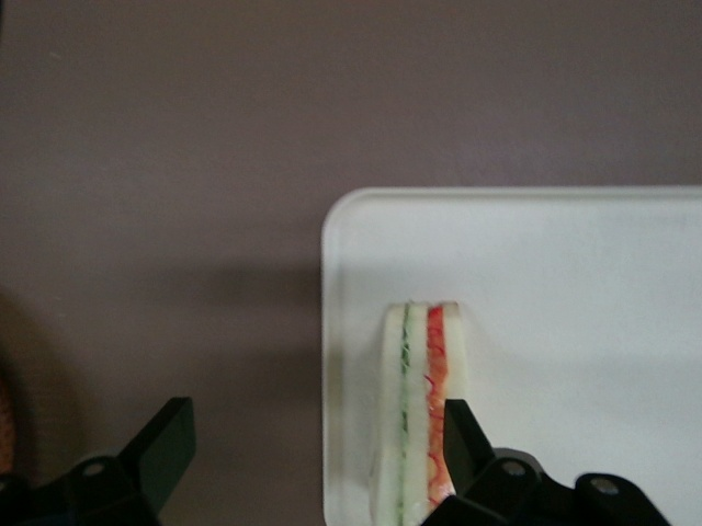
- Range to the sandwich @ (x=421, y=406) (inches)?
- 9.7 in
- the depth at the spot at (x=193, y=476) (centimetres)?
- 33.5 cm
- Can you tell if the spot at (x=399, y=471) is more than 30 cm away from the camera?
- No
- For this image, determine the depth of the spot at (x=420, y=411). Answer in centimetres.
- 24.5 cm
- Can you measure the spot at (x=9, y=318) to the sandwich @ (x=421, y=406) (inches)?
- 13.2 in
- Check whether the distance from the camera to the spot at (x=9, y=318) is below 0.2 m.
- No
